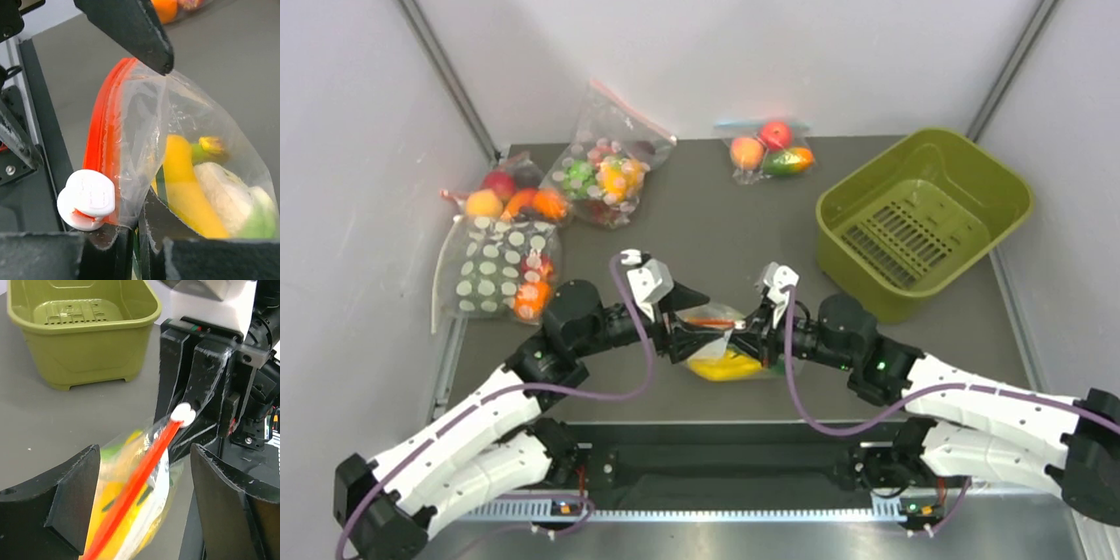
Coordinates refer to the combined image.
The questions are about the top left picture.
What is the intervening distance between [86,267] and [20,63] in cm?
60.1

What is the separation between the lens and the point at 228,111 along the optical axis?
0.389 meters

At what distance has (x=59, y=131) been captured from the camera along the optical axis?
0.444 metres

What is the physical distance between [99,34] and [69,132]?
0.232 m

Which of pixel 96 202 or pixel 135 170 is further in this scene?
pixel 135 170

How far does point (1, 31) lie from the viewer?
0.453ft

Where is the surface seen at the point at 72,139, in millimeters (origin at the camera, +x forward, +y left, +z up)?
(427, 105, 0)

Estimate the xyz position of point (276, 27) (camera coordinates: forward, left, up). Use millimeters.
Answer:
(450, -225, 184)

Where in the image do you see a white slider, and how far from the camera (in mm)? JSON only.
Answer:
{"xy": [86, 198], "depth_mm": 80}

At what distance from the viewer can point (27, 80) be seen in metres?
0.532

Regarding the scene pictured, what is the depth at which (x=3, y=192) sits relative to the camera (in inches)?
15.67

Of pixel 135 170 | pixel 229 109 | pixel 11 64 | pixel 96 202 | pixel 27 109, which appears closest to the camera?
pixel 96 202

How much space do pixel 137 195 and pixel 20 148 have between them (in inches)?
1.70

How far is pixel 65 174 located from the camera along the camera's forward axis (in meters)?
0.400

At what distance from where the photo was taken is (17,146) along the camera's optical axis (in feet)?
0.297

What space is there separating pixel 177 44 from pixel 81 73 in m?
0.178

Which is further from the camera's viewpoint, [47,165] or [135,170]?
[47,165]

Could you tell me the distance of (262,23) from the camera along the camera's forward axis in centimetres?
46.3
